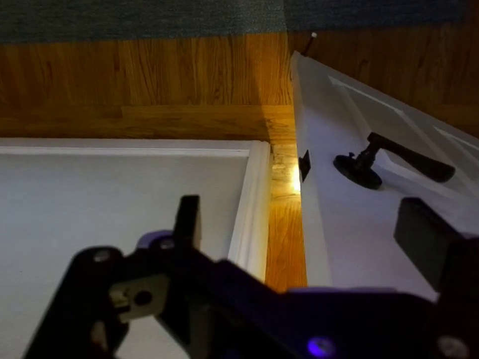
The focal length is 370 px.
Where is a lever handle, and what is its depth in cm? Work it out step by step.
Position in the image: (433, 168)
Endpoints: (368, 141), (451, 177)
Size in the image = sqrt((451 - 368)**2 + (177 - 141)**2) = 90 px
Physical size ~ 11.1 cm
Depth = focal length * physical size / size in the image = 370 * 11.1 / 90 = 45.6 cm
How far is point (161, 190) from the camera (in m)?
1.181
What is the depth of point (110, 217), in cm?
104.6
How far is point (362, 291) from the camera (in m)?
0.099
